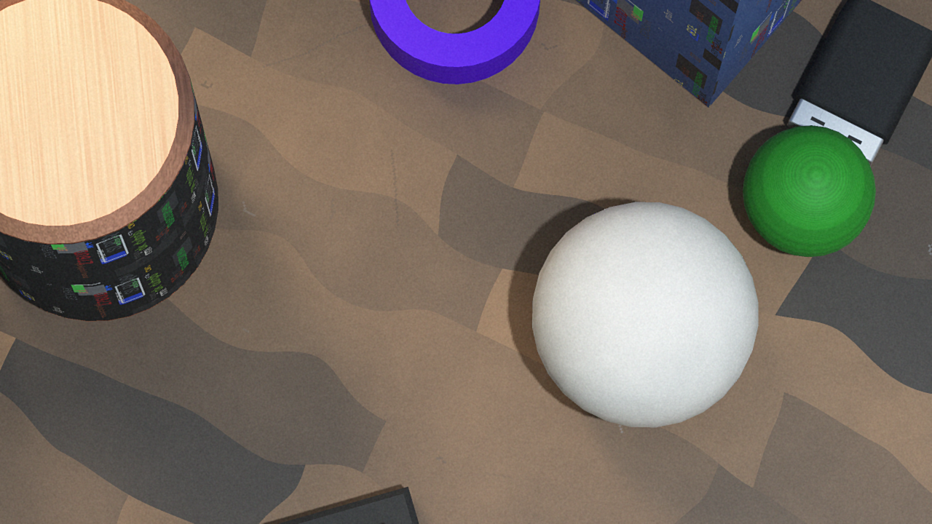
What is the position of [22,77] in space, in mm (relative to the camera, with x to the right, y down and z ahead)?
(-122, -51, 913)

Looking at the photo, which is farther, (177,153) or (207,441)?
(207,441)

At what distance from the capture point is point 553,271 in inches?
37.91

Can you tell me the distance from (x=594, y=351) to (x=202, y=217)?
124 millimetres

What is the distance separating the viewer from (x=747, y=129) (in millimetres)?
1025

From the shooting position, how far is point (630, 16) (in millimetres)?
1005

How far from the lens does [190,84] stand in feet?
3.007

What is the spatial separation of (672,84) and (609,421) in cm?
11.8

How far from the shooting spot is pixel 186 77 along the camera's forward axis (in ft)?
3.007

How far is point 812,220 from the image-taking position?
0.982 m

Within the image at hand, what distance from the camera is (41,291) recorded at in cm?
97.5

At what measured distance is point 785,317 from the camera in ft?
3.319

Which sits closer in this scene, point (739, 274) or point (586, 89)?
point (739, 274)

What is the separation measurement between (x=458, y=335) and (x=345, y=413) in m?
0.042

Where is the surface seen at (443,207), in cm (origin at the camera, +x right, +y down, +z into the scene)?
(-0.7, -1.7, 101.9)

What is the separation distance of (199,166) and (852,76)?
0.211 m
